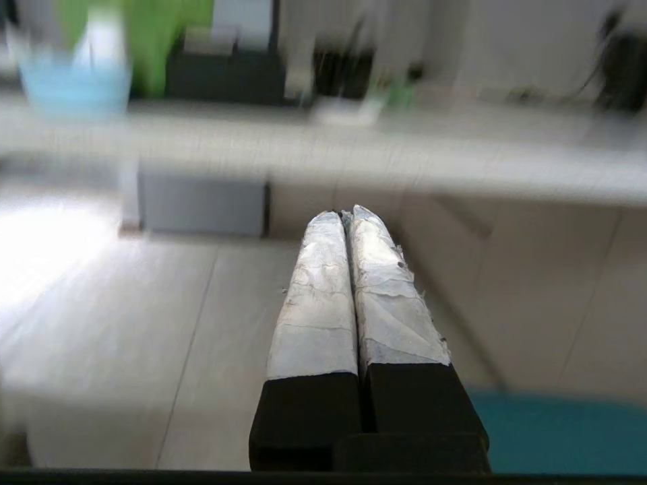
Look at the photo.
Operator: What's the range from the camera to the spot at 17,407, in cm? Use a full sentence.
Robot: The distance from the camera to the spot at 17,407 is 113.0 centimetres.
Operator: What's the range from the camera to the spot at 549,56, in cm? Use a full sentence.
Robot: The distance from the camera to the spot at 549,56 is 208.7 centimetres.
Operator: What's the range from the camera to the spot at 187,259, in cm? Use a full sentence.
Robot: The distance from the camera to the spot at 187,259 is 201.2 centimetres.
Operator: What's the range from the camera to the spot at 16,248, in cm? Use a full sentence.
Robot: The distance from the camera to the spot at 16,248 is 191.6 centimetres.
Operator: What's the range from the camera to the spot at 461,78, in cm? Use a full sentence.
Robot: The distance from the camera to the spot at 461,78 is 209.9 centimetres.
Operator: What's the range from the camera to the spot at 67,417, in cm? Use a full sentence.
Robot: The distance from the camera to the spot at 67,417 is 112.1 centimetres.
